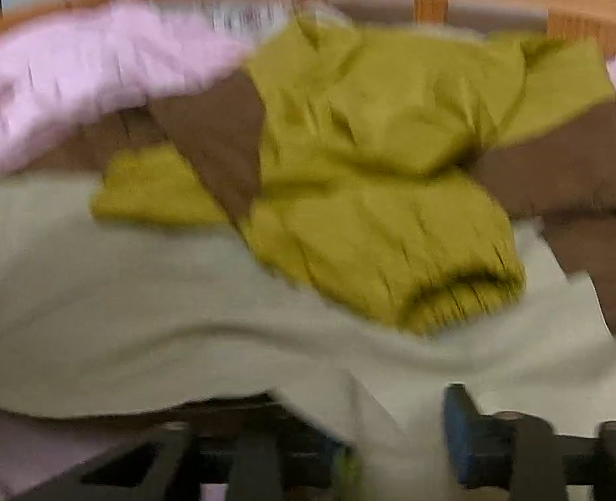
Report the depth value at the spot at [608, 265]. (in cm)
25.0
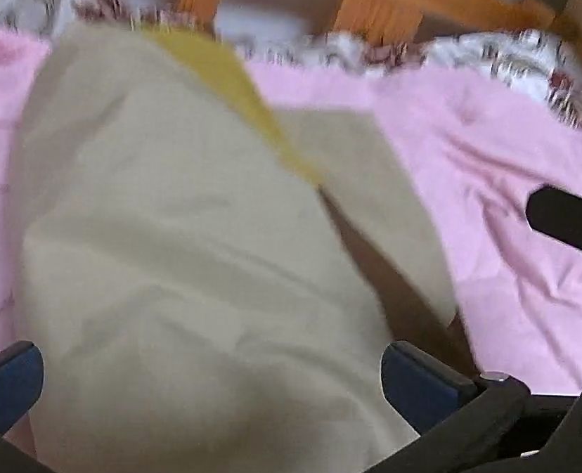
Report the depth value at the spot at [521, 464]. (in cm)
6.6
